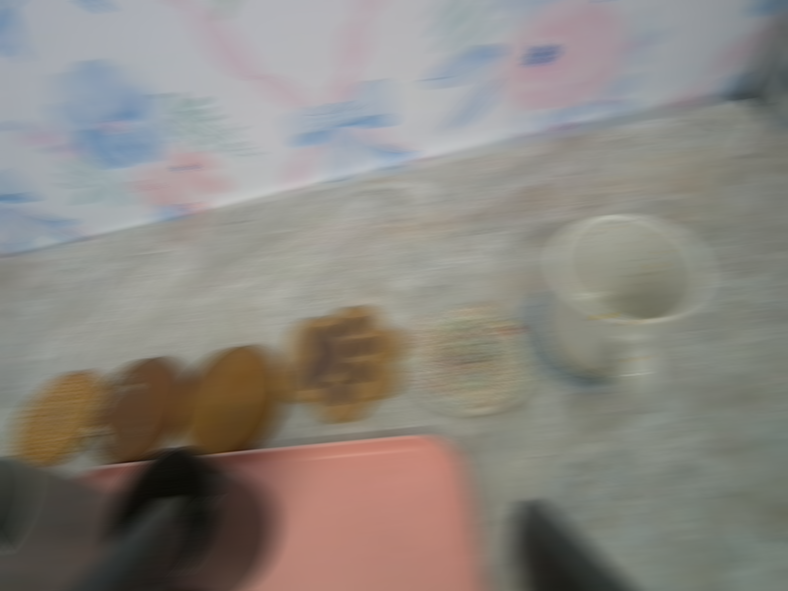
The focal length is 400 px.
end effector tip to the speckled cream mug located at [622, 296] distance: 351 mm
